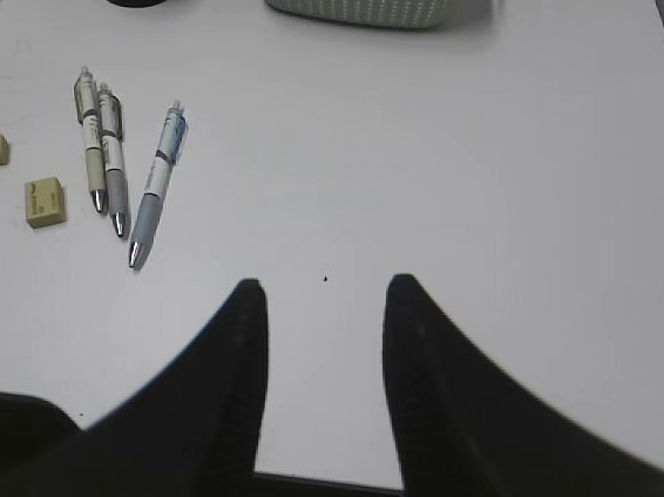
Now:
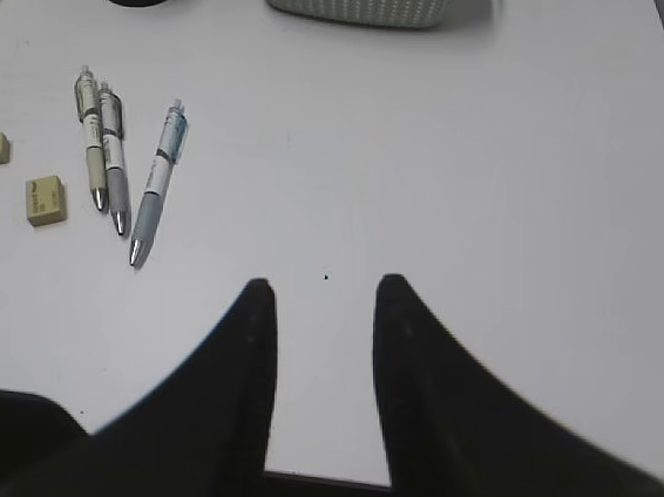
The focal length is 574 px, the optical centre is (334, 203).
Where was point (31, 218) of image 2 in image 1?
[30, 220]
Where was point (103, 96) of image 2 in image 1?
[103, 97]
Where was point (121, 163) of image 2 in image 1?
[120, 164]
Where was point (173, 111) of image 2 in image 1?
[172, 112]
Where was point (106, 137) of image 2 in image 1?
[105, 139]
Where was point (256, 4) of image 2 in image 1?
[255, 4]
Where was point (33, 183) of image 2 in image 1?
[32, 185]
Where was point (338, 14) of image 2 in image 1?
[337, 15]
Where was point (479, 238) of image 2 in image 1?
[479, 239]
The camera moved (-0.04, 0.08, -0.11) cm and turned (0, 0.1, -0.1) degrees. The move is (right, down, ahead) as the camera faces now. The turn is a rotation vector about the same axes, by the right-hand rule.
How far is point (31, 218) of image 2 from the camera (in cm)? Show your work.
Match in image 1: (30, 220)
Lens distortion: small
Without the rotation = (30, 220) rotated by (0, -0.1, 0.1) degrees = (29, 219)
Disparity in x = 29 - 31 = -2 px, too small to triangulate
Depth by eye ~ 36.7 cm
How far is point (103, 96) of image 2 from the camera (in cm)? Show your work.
Match in image 1: (103, 97)
Lens distortion: small
Without the rotation = (103, 97) rotated by (0, -0.1, 0.1) degrees = (102, 97)
Disparity in x = 102 - 103 = -1 px, too small to triangulate
Depth by eye ~ 43.0 cm
